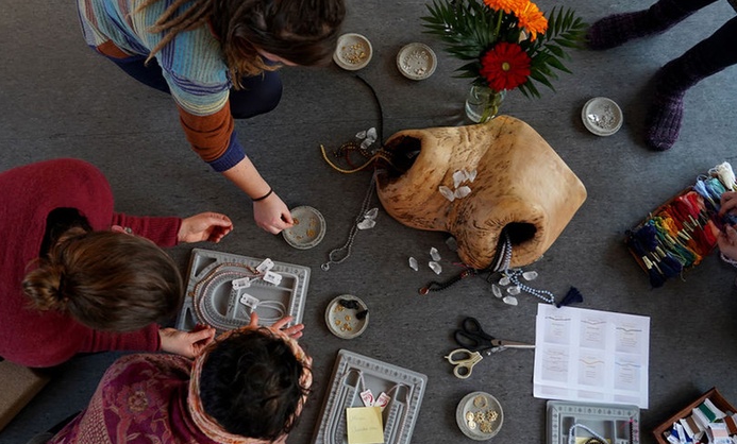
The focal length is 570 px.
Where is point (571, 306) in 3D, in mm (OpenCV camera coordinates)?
(690, 287, 1973)

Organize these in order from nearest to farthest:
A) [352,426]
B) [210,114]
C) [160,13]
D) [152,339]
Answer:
[160,13], [210,114], [152,339], [352,426]

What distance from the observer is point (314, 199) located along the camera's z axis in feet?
6.51

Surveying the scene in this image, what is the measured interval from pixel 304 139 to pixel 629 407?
4.64 feet

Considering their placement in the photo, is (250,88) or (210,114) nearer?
(210,114)

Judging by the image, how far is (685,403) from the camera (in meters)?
1.95

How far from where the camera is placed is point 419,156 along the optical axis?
175 cm

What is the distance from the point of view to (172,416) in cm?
117

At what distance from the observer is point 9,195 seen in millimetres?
1078

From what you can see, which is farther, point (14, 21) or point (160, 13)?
point (14, 21)

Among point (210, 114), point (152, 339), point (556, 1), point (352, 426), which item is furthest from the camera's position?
point (556, 1)

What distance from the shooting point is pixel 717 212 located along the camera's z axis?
78.3 inches

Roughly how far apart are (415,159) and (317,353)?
0.71 m

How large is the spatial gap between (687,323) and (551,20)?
115cm

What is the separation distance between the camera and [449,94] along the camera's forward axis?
2.10m

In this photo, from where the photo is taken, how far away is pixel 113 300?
1025 mm

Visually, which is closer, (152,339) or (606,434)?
(152,339)

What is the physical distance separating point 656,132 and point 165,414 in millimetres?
1872

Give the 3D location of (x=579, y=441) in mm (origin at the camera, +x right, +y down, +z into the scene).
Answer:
(676, 706, 1875)

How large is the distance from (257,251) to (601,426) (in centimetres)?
127

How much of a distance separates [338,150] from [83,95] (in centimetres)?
96

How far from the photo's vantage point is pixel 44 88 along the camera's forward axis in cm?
202

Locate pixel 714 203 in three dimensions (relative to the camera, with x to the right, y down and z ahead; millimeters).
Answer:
(1187, -65, 2007)
